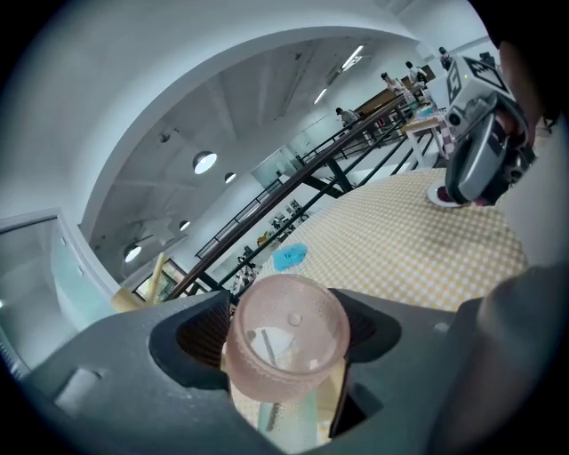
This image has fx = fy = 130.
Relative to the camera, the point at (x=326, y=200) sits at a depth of 392 cm.
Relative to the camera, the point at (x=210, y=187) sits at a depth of 573 cm.
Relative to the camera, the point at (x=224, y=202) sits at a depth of 636 cm.
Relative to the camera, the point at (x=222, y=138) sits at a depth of 437 cm.
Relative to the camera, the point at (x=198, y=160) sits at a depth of 202 cm.
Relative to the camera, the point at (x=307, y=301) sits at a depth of 9 cm.
